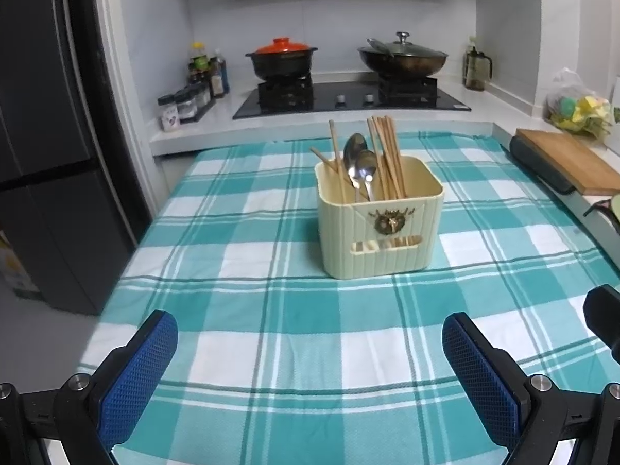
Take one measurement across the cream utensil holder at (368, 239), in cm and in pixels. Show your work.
Real size: about 15.6 cm
Edge pixels: (318, 222), (440, 213)
Size in the image = sqrt((440 - 318)^2 + (222 - 213)^2) = 122 px
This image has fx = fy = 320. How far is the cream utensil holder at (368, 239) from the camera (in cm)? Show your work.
Depth = focal length * real size / size in the image = 320 * 15.6 / 122 = 40.9 cm
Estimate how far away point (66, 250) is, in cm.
101.6
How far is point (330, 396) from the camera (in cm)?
29.6
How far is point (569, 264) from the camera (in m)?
0.39
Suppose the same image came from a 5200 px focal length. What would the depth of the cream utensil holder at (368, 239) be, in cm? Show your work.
Depth = focal length * real size / size in the image = 5200 * 15.6 / 122 = 664.9 cm
